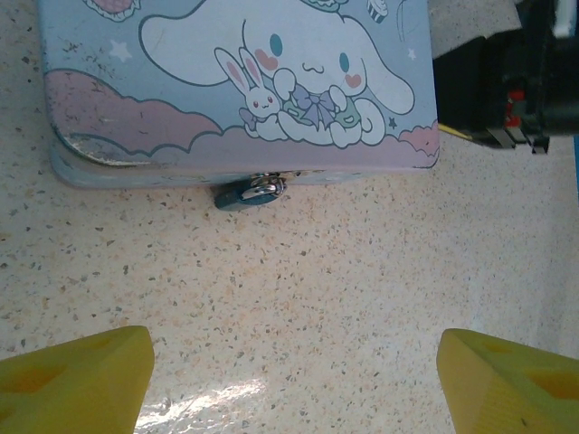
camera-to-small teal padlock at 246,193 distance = 16.6 cm
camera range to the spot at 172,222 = 17.6 cm
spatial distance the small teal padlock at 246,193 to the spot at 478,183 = 28.9 cm
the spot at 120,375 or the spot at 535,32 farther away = the spot at 535,32
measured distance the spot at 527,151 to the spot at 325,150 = 41.8 cm
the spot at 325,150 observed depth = 13.9 cm
